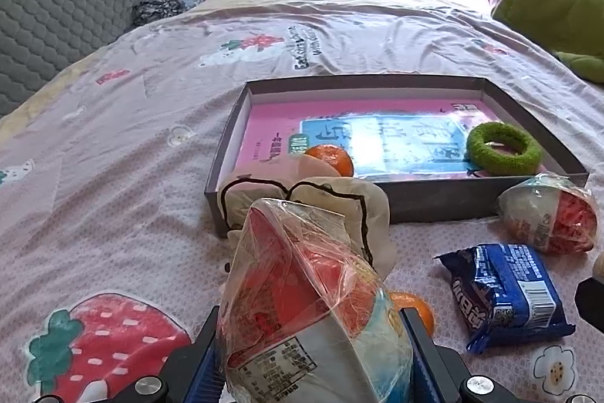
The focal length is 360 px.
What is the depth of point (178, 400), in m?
0.071
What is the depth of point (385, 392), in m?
0.074
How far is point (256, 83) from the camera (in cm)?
40.1
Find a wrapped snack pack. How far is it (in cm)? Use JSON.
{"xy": [313, 335], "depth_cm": 7.5}
